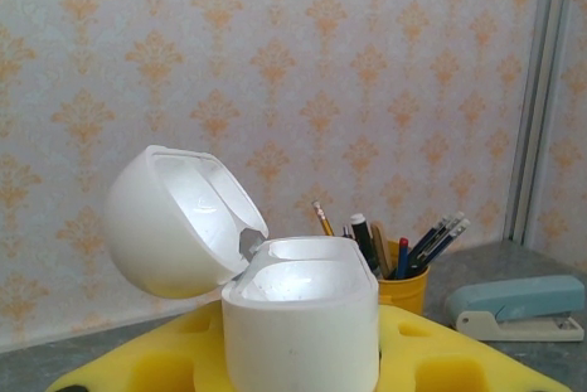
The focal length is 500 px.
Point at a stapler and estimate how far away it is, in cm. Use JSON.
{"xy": [524, 308], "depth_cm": 54.1}
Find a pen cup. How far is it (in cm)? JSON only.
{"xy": [403, 294], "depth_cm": 42.9}
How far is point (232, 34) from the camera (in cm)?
56.8
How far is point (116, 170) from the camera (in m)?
0.536
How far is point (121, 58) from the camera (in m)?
0.515
